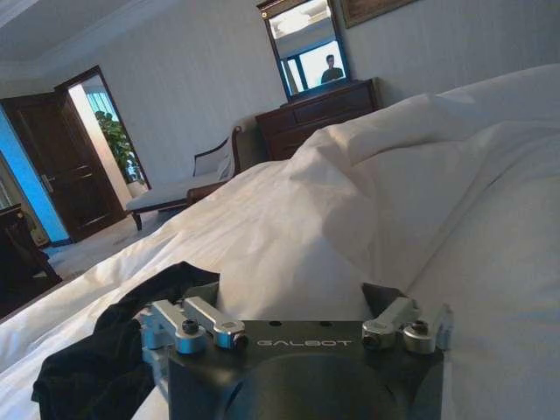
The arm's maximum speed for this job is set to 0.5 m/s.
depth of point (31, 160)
4.31 meters
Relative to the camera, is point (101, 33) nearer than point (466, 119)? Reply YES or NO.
NO
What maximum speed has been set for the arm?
The arm's maximum speed is set to 0.5 m/s.
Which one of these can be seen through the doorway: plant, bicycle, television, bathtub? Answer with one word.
Plant
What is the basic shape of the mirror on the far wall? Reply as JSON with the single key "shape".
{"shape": "rectangle"}
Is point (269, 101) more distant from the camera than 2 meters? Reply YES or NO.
YES
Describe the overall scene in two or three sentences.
A gripper is positioned over rumpled white bedding, with a piece of black fabric at its left side. Beyond the bed are a chaise-style seat, a dark wooden dresser with a mirror above it, and an open wooden door. The whole view is tilted, and a leafy green plant can be seen through the doorway.
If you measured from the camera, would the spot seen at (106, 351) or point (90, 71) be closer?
the spot seen at (106, 351)
